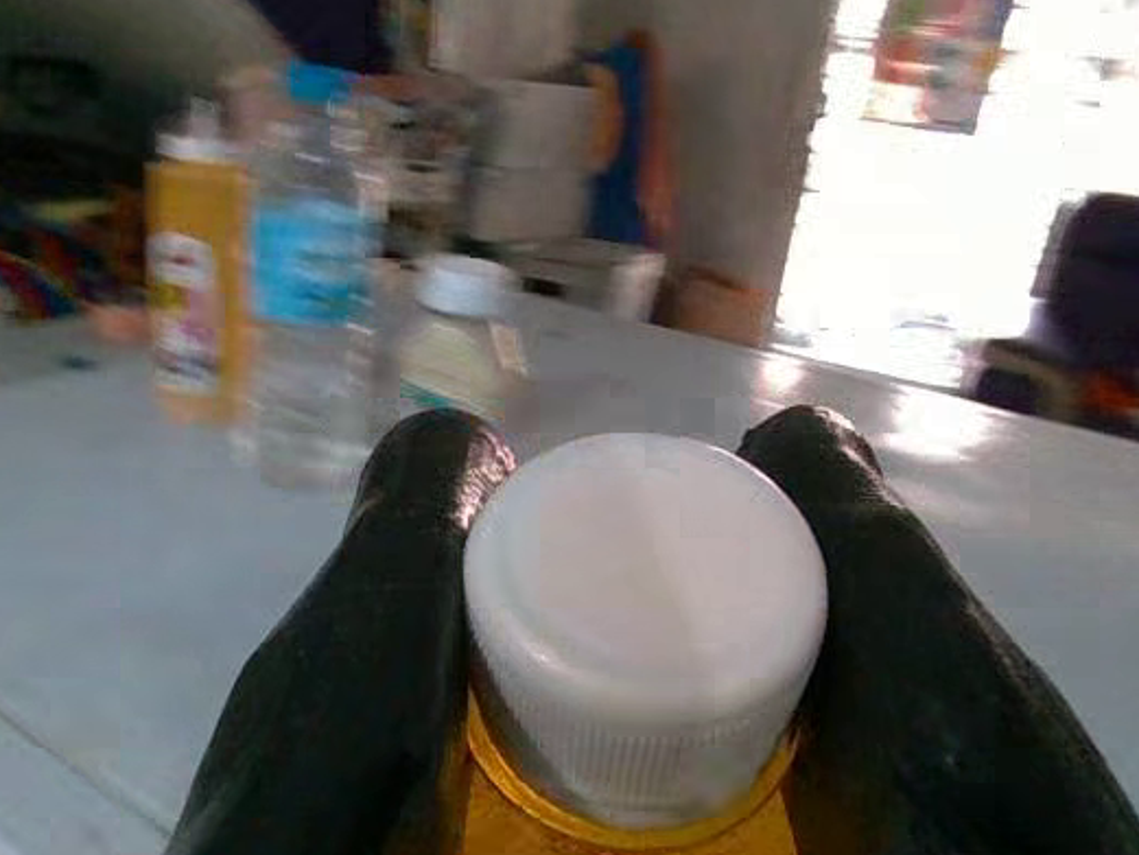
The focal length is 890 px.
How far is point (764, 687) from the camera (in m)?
0.06
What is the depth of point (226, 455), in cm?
46.9
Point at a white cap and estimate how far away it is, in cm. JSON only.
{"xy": [650, 576], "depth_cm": 6.4}
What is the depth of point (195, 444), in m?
0.48
